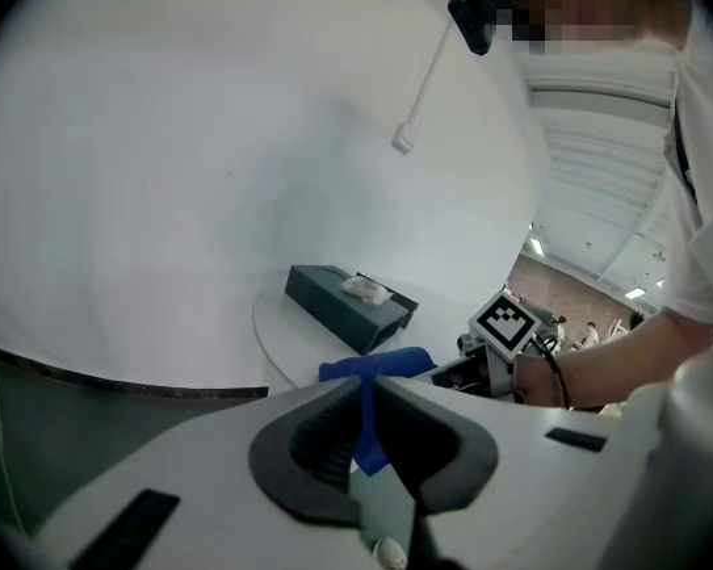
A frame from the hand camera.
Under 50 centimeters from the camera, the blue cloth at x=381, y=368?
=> yes
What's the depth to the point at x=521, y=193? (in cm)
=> approximately 130.5 centimeters
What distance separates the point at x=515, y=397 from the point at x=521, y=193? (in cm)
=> approximately 191.6 centimeters
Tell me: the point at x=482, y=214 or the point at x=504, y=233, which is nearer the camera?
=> the point at x=482, y=214
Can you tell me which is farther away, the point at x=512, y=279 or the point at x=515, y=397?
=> the point at x=512, y=279
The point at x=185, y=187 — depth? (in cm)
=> approximately 41.1 centimeters
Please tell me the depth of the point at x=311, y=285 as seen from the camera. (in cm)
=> approximately 39.0 centimeters
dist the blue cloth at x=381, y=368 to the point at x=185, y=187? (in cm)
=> approximately 64.5 centimeters
